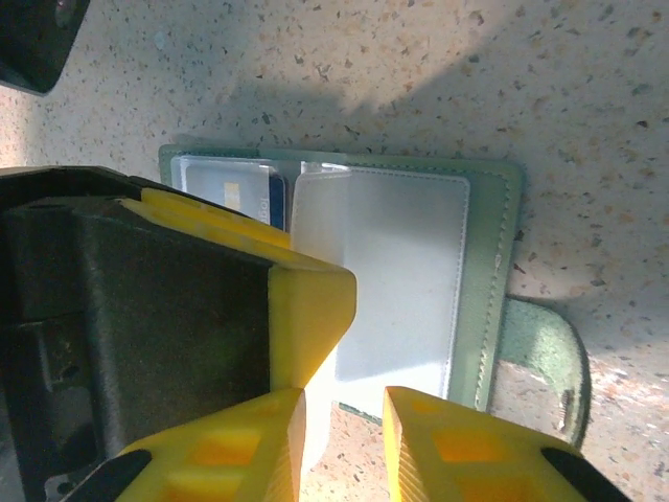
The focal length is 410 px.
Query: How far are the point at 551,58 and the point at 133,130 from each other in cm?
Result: 19.5 cm
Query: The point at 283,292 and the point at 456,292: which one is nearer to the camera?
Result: the point at 283,292
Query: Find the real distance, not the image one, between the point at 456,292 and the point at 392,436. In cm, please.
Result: 6.6 cm
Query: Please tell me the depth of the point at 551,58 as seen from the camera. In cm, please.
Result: 10.7 cm
